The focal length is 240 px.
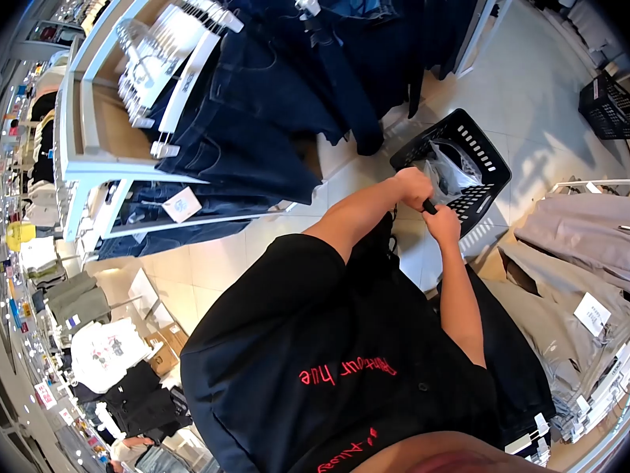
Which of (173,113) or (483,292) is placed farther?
(483,292)

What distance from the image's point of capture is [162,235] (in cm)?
68.1

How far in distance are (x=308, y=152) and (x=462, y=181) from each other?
33.85 inches

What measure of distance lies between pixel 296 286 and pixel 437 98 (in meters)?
1.553

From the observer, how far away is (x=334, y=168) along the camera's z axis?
4.567 ft

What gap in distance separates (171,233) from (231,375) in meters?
0.717

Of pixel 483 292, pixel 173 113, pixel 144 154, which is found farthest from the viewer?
pixel 483 292

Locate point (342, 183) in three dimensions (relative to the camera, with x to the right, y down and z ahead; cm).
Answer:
(16.7, -32.5, 145.3)

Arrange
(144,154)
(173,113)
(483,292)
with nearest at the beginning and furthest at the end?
(173,113) < (144,154) < (483,292)

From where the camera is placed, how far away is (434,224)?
0.542 metres

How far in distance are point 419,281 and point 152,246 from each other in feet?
4.488

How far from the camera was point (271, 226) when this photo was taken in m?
1.548

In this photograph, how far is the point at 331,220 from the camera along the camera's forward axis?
1.198 feet

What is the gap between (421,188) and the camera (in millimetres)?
530

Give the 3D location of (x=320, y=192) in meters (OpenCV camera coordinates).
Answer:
(0.034, -0.267, 1.466)

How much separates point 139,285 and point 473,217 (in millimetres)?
2806

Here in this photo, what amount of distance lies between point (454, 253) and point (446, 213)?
10.4 centimetres

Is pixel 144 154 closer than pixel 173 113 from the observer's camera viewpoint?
No

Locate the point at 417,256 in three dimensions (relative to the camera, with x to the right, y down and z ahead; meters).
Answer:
(0.620, 0.117, 1.370)

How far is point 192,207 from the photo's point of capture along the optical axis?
2.156 feet

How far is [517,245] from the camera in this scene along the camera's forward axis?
99.3cm

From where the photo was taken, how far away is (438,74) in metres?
1.101
